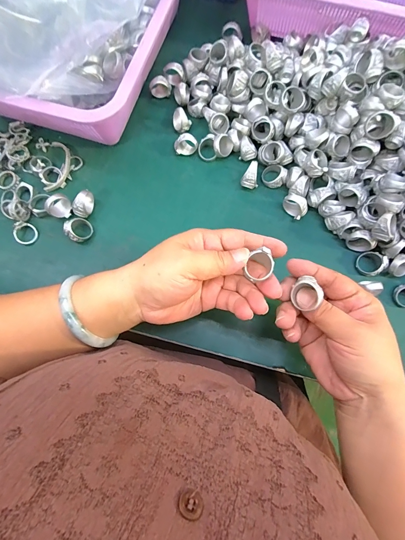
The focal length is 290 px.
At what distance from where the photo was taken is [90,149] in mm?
354

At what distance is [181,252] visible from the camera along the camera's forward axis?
0.697 ft

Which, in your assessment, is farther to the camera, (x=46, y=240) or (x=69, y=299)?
(x=46, y=240)

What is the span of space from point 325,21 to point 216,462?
0.471 m

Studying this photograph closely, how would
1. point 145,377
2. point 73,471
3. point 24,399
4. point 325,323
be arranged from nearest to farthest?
point 73,471
point 24,399
point 145,377
point 325,323

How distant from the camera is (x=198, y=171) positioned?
347 mm

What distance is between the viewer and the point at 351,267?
1.039 ft

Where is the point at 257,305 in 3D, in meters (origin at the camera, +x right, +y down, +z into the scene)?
(0.043, 0.028, 0.225)

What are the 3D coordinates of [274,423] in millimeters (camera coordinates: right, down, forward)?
(51, 109, 205)

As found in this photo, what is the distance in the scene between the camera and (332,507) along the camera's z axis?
16.5 cm

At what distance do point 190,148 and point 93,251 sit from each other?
16.6 cm

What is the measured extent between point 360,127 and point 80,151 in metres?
0.318

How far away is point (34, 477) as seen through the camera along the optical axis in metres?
0.131

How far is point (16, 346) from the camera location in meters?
0.231

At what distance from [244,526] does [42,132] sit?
421 millimetres

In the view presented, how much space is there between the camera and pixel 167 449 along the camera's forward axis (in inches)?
6.32

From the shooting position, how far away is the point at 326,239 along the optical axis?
32.5cm

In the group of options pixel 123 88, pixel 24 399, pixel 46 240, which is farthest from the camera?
pixel 46 240

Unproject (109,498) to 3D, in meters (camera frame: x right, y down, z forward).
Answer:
(-0.043, 0.106, 0.133)

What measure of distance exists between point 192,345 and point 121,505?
6.51 inches

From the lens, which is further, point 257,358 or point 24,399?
point 257,358

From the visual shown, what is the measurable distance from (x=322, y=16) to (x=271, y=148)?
0.573 feet

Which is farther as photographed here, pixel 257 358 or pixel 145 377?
pixel 257 358
